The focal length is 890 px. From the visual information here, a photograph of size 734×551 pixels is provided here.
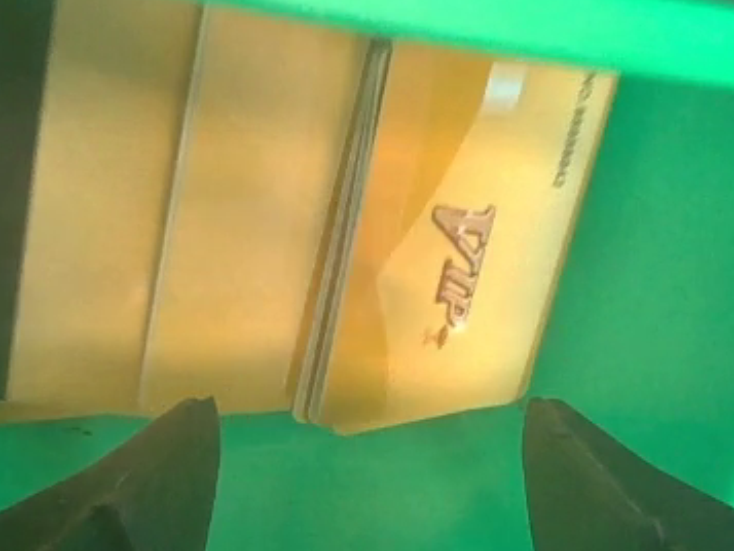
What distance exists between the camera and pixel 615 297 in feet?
0.62

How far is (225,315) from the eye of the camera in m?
0.18

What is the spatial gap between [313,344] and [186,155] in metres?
0.05

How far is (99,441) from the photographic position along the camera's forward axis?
0.586 ft

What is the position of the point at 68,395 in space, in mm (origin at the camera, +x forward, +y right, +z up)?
(178, -59, -24)

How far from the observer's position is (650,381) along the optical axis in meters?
0.18

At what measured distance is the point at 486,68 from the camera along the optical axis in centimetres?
17.1

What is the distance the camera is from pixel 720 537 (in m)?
0.08

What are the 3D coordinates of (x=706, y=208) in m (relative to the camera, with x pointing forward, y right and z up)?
(0.170, 0.065, 0.013)

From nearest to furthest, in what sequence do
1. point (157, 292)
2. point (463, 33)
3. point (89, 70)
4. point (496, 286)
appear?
point (463, 33) < point (89, 70) < point (157, 292) < point (496, 286)

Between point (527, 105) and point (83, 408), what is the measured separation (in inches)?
4.23

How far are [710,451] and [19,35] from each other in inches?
5.68

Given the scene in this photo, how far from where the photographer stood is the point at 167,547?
113 millimetres

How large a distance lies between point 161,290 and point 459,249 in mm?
62

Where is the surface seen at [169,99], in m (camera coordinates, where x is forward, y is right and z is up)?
(0.158, -0.035, 0.031)

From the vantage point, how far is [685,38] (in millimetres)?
114

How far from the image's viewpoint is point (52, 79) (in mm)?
150

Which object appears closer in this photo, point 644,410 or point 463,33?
point 463,33

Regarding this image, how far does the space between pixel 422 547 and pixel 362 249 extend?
62mm

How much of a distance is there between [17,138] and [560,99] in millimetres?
102

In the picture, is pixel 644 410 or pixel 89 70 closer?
pixel 89 70

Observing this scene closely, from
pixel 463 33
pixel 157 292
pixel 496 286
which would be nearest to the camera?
pixel 463 33

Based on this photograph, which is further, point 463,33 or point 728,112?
point 728,112
